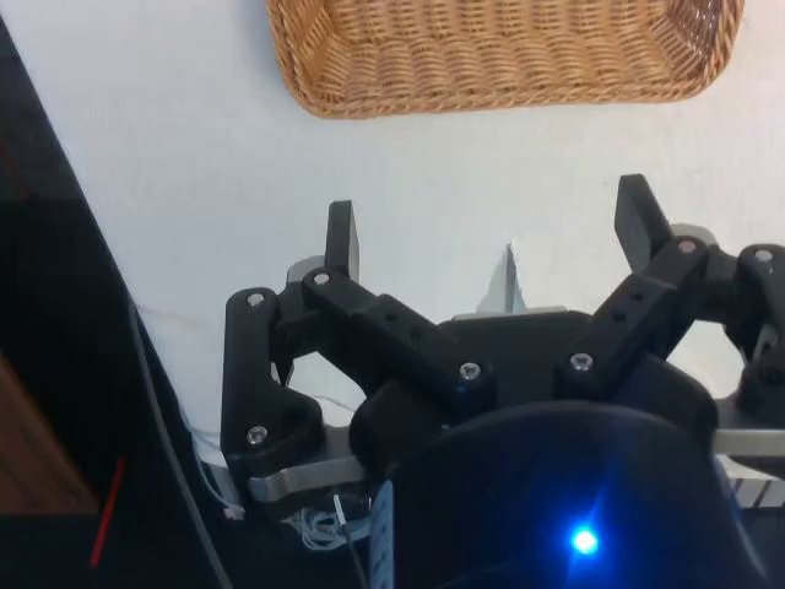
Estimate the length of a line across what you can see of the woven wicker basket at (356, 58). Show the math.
Physical span ≈ 29.4 cm
Edges: (279, 58), (727, 58)
Span in the image = 727 − 279 = 448 px
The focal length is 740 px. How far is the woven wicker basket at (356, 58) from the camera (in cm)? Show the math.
Depth = focal length × physical span ÷ span in the image = 740 × 29.4 ÷ 448 = 48.6 cm
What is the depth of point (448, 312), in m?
0.766
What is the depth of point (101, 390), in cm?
126.5
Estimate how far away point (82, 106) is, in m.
0.596
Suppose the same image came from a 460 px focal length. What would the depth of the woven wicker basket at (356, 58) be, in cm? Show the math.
Depth = focal length × physical span ÷ span in the image = 460 × 29.4 ÷ 448 = 30.2 cm
